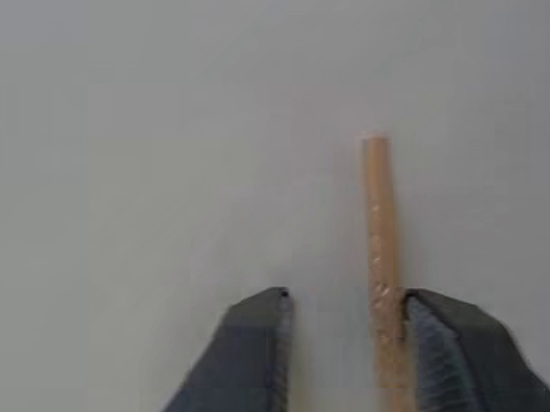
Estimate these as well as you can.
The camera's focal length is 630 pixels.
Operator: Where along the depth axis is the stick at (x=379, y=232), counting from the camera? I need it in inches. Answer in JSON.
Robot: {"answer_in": 4.2}
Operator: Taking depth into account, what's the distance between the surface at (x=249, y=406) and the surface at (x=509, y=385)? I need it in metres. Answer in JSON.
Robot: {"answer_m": 0.029}
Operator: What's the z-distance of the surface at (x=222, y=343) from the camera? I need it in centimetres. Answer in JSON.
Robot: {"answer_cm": 7.7}
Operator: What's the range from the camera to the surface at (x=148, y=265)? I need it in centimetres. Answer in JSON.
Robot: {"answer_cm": 10.5}
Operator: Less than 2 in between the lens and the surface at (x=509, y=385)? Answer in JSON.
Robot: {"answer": false}
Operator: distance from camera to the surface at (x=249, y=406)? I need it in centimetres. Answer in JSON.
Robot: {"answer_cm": 6.6}
